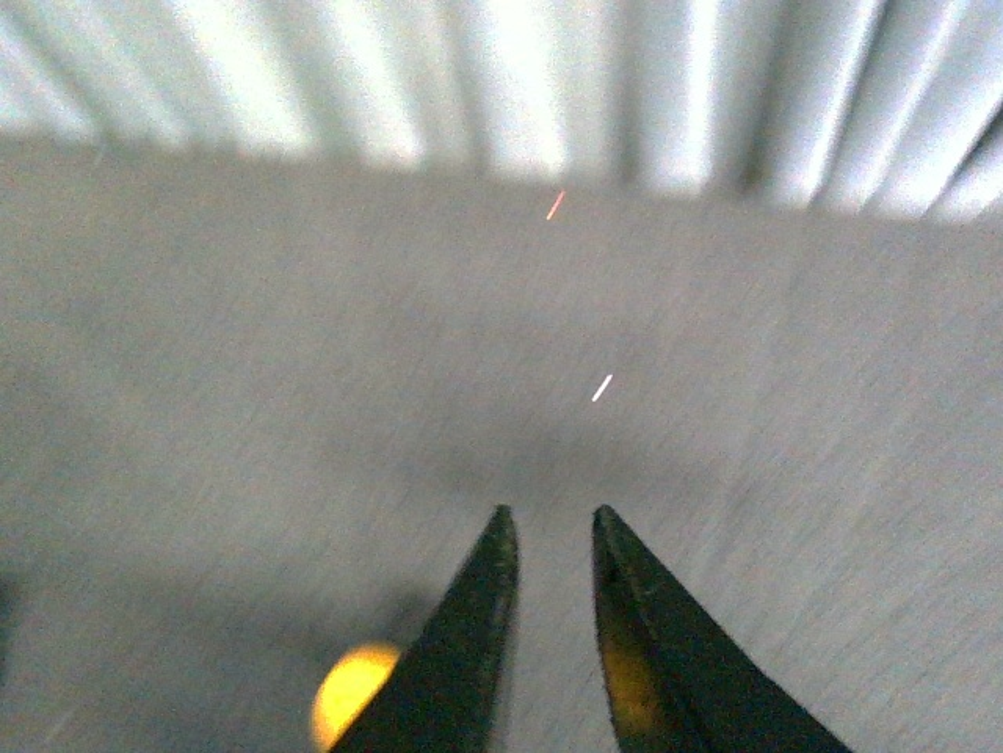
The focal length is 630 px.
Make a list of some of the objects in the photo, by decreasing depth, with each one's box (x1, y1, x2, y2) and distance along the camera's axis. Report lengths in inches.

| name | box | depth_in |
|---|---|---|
| white curtain | [0, 0, 1003, 221] | 15.9 |
| orange ball | [312, 643, 401, 753] | 9.9 |

